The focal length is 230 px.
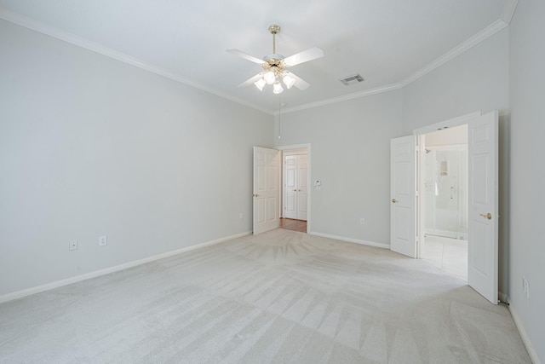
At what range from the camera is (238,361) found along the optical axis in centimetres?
168

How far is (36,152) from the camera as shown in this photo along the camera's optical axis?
8.63 feet

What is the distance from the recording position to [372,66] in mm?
3572

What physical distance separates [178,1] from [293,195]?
641cm

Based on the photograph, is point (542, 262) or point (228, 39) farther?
point (228, 39)

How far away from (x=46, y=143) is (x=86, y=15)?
59.7 inches

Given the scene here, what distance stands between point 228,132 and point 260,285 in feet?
10.6

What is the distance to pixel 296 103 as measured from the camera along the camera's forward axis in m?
5.39

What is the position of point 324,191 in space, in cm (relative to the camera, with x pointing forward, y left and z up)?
(525, -121, -22)

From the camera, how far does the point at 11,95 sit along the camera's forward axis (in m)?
2.48

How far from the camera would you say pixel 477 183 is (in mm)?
2727

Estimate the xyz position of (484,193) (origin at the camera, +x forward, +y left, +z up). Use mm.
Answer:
(2609, -2433, -127)

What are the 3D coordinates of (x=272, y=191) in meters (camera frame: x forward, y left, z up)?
(6.02, -0.01, -0.25)

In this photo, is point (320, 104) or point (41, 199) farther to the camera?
point (320, 104)

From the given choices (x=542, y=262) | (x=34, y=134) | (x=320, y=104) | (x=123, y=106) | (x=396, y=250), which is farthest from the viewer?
(x=320, y=104)

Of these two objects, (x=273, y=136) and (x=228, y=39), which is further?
(x=273, y=136)

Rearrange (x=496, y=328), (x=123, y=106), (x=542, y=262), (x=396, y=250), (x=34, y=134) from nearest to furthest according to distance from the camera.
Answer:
1. (x=542, y=262)
2. (x=496, y=328)
3. (x=34, y=134)
4. (x=123, y=106)
5. (x=396, y=250)

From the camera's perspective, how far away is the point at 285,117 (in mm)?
5926

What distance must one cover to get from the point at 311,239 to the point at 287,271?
180 centimetres

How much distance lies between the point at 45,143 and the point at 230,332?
9.79 ft

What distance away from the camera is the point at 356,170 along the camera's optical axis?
4809 mm

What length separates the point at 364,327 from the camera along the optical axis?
2.05 meters

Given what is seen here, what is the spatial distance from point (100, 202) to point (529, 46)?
490cm
